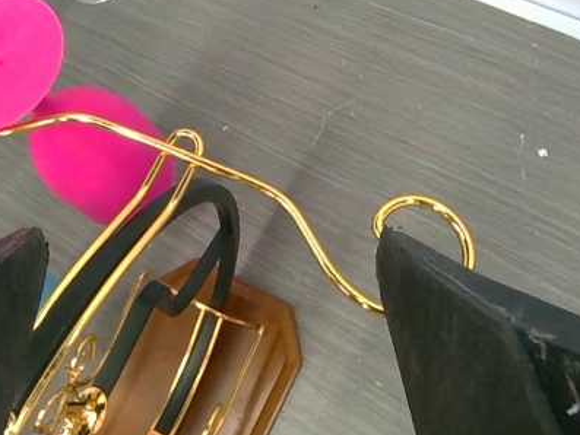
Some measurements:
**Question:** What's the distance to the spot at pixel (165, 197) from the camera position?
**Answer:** 23.8 centimeters

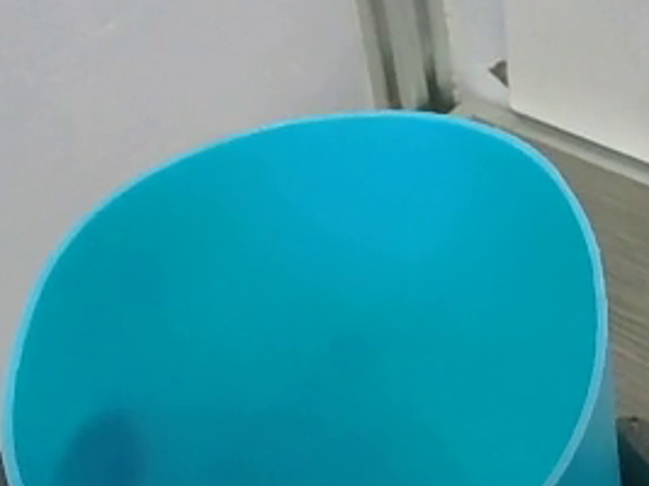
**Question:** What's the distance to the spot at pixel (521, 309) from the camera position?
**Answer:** 13.4 centimeters

